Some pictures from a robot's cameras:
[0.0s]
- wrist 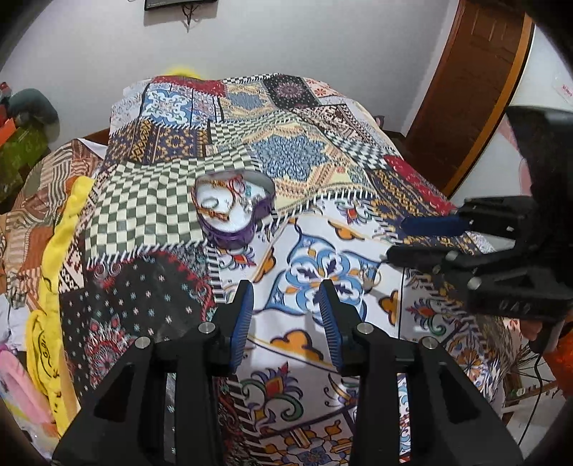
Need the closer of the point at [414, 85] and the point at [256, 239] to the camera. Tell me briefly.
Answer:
The point at [256, 239] is nearer the lens.
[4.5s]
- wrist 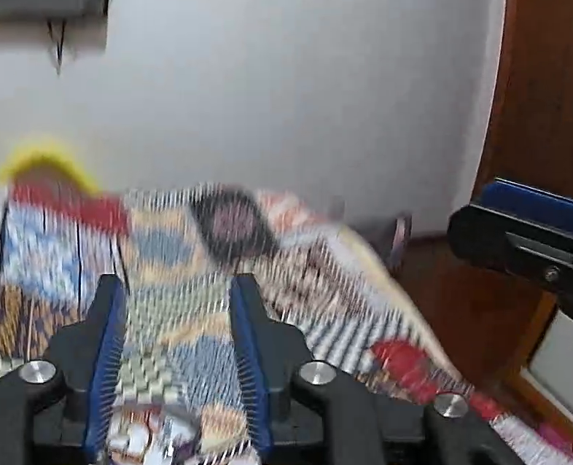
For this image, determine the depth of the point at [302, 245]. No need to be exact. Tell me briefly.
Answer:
The depth is 91 centimetres.
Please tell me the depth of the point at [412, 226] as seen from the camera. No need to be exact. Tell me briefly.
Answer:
236 centimetres.
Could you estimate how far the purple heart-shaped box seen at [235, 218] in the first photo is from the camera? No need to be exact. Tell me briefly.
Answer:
Depth: 24 centimetres.
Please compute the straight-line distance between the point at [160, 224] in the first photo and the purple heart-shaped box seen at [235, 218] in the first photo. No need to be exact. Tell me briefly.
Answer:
About 10 centimetres apart.
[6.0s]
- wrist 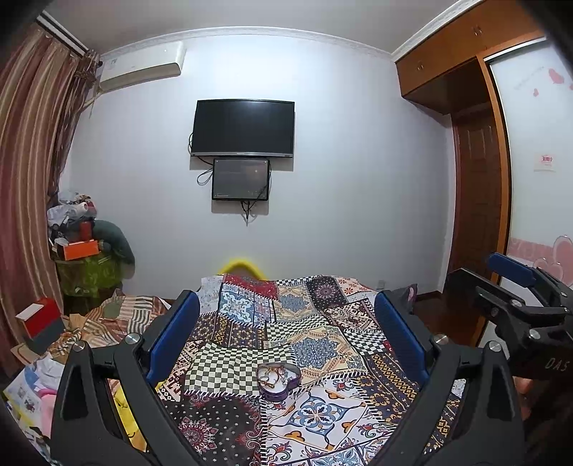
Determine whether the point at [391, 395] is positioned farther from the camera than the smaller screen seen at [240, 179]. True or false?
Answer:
false
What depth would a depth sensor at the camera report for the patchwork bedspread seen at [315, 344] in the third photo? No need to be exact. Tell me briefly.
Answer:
Roughly 56 centimetres.
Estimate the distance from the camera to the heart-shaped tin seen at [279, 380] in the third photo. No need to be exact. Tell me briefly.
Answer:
It's 41 centimetres away.
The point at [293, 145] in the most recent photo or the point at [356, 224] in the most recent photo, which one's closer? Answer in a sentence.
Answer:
The point at [293, 145] in the most recent photo is closer to the camera.
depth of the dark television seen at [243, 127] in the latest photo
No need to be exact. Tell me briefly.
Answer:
142 centimetres, roughly.
